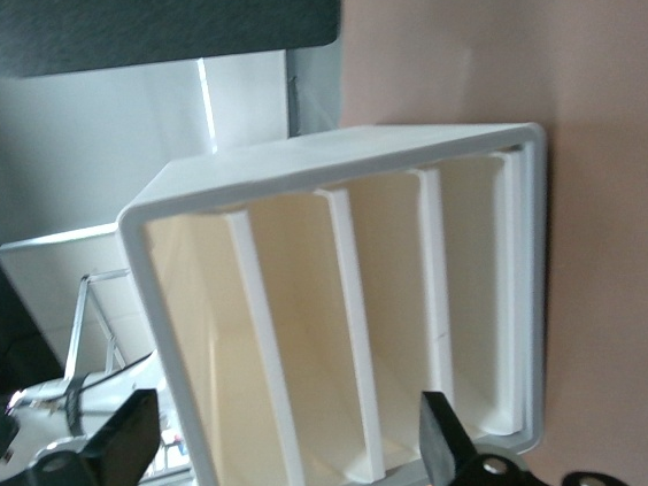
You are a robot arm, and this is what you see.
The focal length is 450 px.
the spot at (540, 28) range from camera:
31.1 cm
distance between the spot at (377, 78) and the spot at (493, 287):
33.7 cm
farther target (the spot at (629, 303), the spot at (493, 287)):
The spot at (493, 287)
